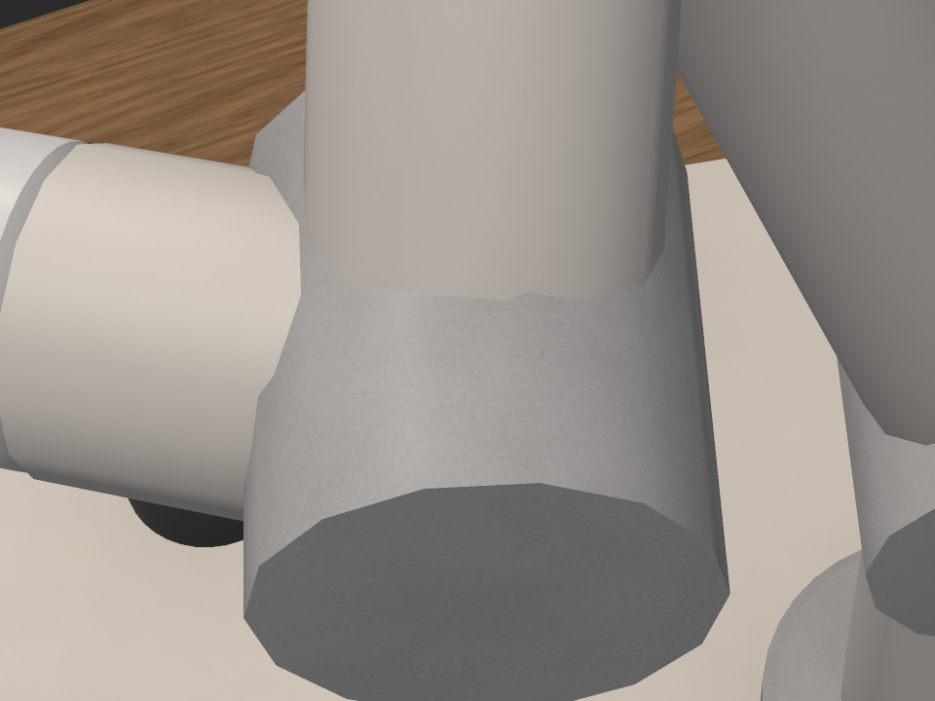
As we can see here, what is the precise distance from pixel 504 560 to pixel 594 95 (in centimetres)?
7.0

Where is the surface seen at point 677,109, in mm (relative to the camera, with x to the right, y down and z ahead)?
(65, -74, 934)

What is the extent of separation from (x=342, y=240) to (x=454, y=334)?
0.080ft

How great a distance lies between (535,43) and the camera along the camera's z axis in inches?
17.05

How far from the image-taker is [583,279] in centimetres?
44.9

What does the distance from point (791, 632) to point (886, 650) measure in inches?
2.66

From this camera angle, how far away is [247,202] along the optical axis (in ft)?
1.552

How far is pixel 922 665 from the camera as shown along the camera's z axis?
2.356 ft

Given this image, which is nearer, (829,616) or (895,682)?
(895,682)

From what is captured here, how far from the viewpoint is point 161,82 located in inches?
37.30

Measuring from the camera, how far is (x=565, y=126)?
1.441ft

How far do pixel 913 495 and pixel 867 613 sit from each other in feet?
0.348

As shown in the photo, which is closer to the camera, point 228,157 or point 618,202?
point 618,202

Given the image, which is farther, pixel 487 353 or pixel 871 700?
pixel 871 700

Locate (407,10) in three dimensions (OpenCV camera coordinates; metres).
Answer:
(-0.009, -0.049, 0.434)

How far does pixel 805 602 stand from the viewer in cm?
79.8

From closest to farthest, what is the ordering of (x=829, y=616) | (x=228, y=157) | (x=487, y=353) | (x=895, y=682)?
(x=487, y=353) < (x=895, y=682) < (x=829, y=616) < (x=228, y=157)

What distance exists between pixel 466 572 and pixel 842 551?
410mm

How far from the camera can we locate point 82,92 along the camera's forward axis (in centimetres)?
94.6

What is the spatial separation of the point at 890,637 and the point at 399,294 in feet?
0.997

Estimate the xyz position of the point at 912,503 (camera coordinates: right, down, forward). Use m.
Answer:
(0.092, 0.032, 0.628)

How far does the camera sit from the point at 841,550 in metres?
0.845

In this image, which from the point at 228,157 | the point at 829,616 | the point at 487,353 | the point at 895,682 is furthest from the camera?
the point at 228,157
